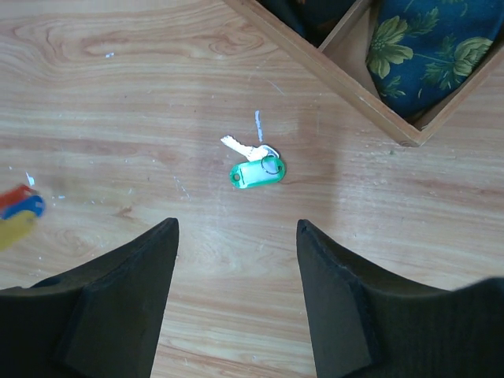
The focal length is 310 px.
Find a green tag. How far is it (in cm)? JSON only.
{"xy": [266, 171], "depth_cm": 25.7}
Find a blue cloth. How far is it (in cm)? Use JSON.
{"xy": [429, 43], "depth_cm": 19.7}
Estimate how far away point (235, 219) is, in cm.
27.5
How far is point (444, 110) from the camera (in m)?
0.185
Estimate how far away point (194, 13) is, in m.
0.258
